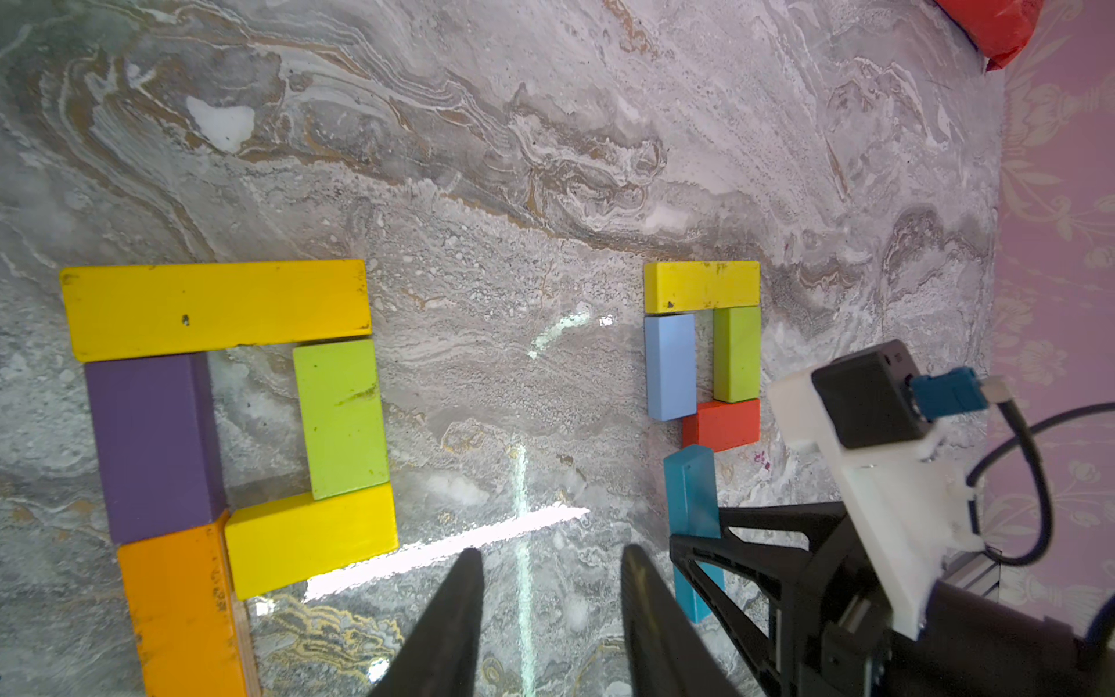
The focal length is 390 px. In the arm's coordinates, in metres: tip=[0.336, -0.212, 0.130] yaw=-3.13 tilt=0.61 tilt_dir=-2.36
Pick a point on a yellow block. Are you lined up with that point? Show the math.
Yellow block: at (137, 311)
Going straight down, the gripper lands at: (451, 436)
Gap right in the image ≈ -0.109 m
Gap up in the image ≈ 0.059 m
Image right, in the arm's axes = (cos(yaw), sin(yaw)) = (cos(-3.13), sin(-3.13)) = (-1.000, -0.012)
Image up, in the arm's axes = (-sin(yaw), cos(yaw)) = (0.012, -1.000)
Move = gap right · image right + gap up · image up = -0.109 · (-1.000, -0.012) + 0.059 · (0.012, -1.000) = (0.110, -0.058) m
Goal = tip + move = (0.336, -0.212) + (0.110, -0.058) = (0.446, -0.270) m
Length of the move = √(0.110² + (-0.058)²) = 0.124 m
Lined up (within 0.02 m)? 0.124 ≥ 0.02, so no
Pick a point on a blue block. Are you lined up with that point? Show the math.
Blue block: at (671, 330)
Going straight down, the gripper lands at: (451, 436)
Gap right in the image ≈ 0.131 m
Gap up in the image ≈ 0.049 m
Image right, in the arm's axes = (cos(yaw), sin(yaw)) = (cos(-3.13), sin(-3.13)) = (-1.000, -0.012)
Image up, in the arm's axes = (-sin(yaw), cos(yaw)) = (0.012, -1.000)
Move = gap right · image right + gap up · image up = 0.131 · (-1.000, -0.012) + 0.049 · (0.012, -1.000) = (-0.130, -0.051) m
Goal = tip + move = (0.336, -0.212) + (-0.130, -0.051) = (0.206, -0.263) m
Length of the move = √((-0.130)² + (-0.051)²) = 0.140 m
Lined up (within 0.02 m)? 0.140 ≥ 0.02, so no
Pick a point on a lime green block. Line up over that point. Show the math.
Lime green block: at (334, 369)
Going straight down, the gripper lands at: (451, 436)
Gap right in the image ≈ -0.051 m
Gap up in the image ≈ 0.037 m
Image right, in the arm's axes = (cos(yaw), sin(yaw)) = (cos(-3.13), sin(-3.13)) = (-1.000, -0.012)
Image up, in the arm's axes = (-sin(yaw), cos(yaw)) = (0.012, -1.000)
Move = gap right · image right + gap up · image up = -0.051 · (-1.000, -0.012) + 0.037 · (0.012, -1.000) = (0.051, -0.036) m
Goal = tip + move = (0.336, -0.212) + (0.051, -0.036) = (0.387, -0.248) m
Length of the move = √(0.051² + (-0.036)²) = 0.062 m
Lined up to begin with (within 0.02 m)? 0.062 ≥ 0.02, so no
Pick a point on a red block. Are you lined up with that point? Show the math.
Red block: at (722, 427)
Going straight down, the gripper lands at: (451, 436)
Gap right in the image ≈ 0.177 m
Gap up in the image ≈ -0.012 m (measured in the arm's xy plane; from this camera angle, the point appears above the landing spot)
Image right, in the arm's axes = (cos(yaw), sin(yaw)) = (cos(-3.13), sin(-3.13)) = (-1.000, -0.012)
Image up, in the arm's axes = (-sin(yaw), cos(yaw)) = (0.012, -1.000)
Move = gap right · image right + gap up · image up = 0.177 · (-1.000, -0.012) + (-0.012) · (0.012, -1.000) = (-0.177, 0.010) m
Goal = tip + move = (0.336, -0.212) + (-0.177, 0.010) = (0.159, -0.202) m
Length of the move = √((-0.177)² + 0.010²) = 0.177 m
Lined up (within 0.02 m)? 0.177 ≥ 0.02, so no
